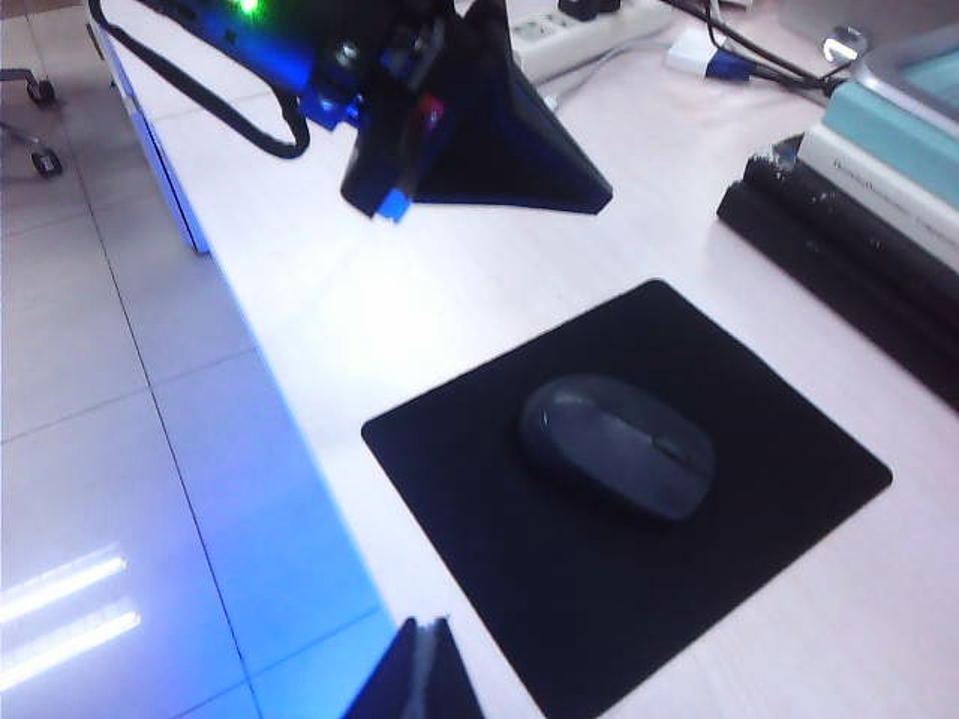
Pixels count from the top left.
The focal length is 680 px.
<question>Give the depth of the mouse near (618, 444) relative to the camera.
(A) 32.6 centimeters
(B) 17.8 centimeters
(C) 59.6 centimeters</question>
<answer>(A)</answer>
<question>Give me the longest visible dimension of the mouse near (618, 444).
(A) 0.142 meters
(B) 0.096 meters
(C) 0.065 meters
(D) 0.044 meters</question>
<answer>(B)</answer>
